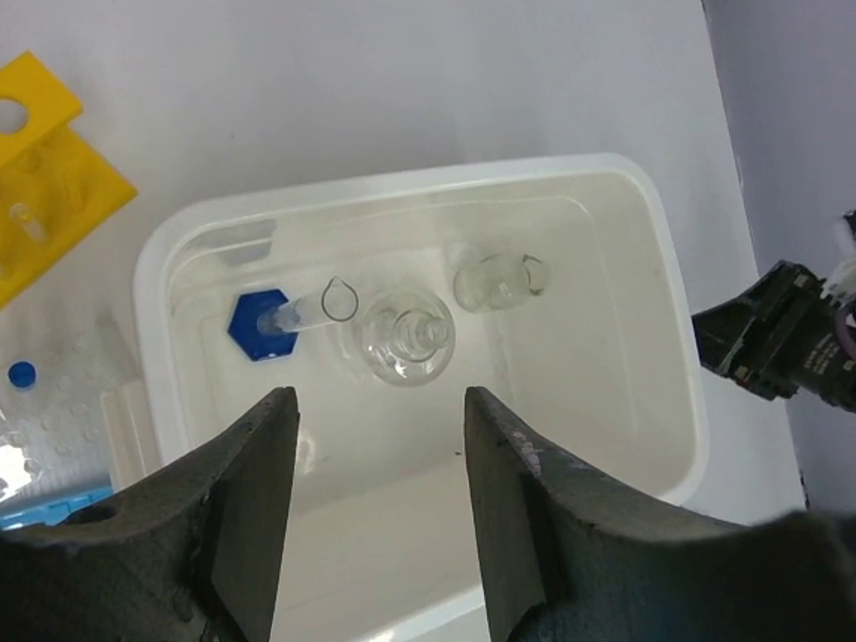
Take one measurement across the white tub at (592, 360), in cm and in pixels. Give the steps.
Real size ≈ 23.2 cm
Edges: (384, 176), (467, 610)
Size in the image = √((467 - 384)² + (610 - 176)²) = 442 px
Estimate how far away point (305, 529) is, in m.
0.431
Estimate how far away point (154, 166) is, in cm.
42.5
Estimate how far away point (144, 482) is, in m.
0.088
